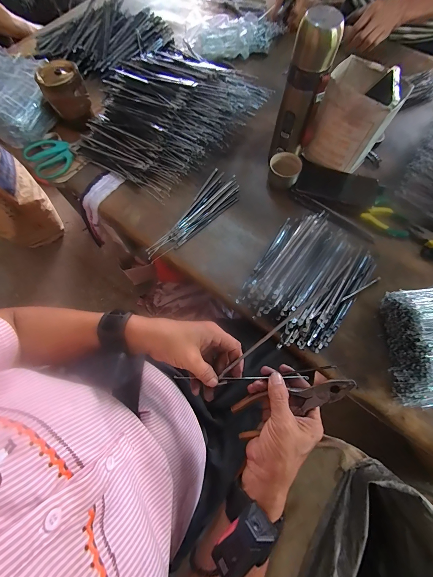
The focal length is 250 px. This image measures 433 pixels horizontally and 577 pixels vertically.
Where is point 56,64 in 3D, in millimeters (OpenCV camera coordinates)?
(-340, -474, 535)

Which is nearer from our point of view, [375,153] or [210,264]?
[210,264]

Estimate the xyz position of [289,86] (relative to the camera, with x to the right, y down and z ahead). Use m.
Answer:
(0.122, -0.338, 0.422)

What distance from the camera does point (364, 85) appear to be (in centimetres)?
46.6

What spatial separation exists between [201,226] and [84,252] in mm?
932

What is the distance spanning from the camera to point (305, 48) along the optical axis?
1.219 feet

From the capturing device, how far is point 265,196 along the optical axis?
1.794 feet

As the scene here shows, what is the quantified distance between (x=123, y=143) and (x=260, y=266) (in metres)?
0.404

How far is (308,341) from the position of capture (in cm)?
41.7

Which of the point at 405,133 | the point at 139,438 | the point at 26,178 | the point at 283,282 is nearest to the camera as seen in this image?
the point at 139,438

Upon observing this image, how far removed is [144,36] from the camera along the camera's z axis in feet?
2.160

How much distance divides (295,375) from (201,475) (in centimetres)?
20.1

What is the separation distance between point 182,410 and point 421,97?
0.890m

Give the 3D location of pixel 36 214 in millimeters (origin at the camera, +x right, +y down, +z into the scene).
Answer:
(-786, -324, 1101)

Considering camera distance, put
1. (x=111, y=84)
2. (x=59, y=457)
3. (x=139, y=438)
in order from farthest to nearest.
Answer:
(x=111, y=84), (x=139, y=438), (x=59, y=457)

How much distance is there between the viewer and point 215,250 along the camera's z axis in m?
0.500

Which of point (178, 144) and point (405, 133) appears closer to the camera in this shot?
point (178, 144)

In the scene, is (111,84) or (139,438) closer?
(139,438)

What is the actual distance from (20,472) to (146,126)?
577 millimetres

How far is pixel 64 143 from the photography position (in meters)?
0.581

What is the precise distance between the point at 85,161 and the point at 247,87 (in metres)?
0.404

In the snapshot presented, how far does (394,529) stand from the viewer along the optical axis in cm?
54.9

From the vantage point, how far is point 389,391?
40.7 centimetres
